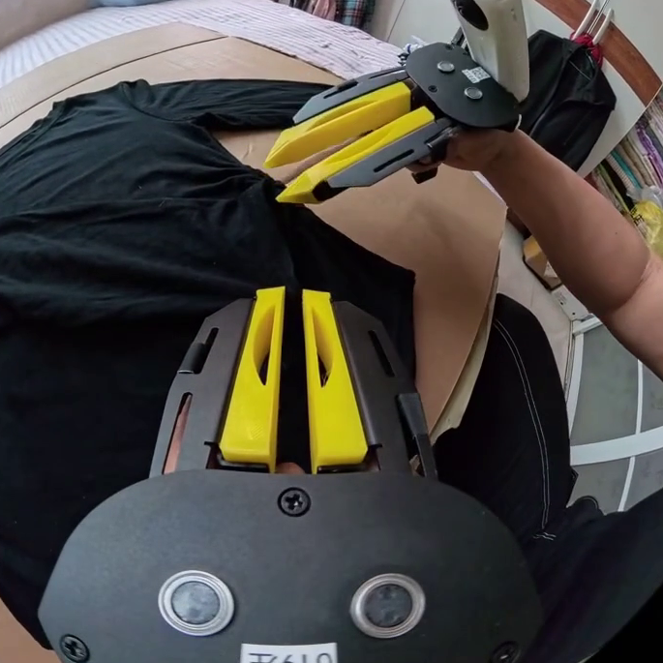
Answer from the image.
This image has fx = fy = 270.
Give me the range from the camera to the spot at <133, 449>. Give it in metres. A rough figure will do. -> The depth is 0.18 metres.
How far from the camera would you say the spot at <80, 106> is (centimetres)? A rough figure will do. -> It's 24 centimetres away.
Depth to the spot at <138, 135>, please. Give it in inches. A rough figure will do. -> Depth: 10 inches.
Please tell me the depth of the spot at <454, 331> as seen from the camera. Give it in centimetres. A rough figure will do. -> About 33 centimetres.
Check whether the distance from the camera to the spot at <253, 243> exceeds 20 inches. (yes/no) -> No
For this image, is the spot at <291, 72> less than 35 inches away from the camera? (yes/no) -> Yes
